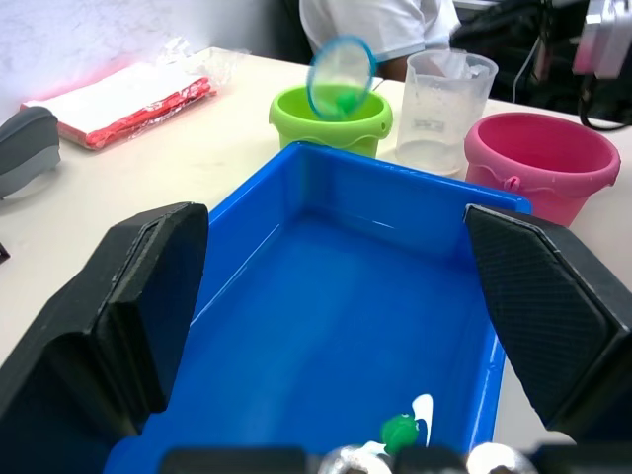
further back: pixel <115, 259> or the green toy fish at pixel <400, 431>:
The green toy fish at pixel <400, 431>
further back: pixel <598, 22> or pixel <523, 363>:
Pixel <598, 22>
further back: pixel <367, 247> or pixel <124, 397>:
Pixel <367, 247>
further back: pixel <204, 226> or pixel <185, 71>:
Pixel <185, 71>
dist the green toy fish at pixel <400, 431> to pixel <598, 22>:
28.9cm
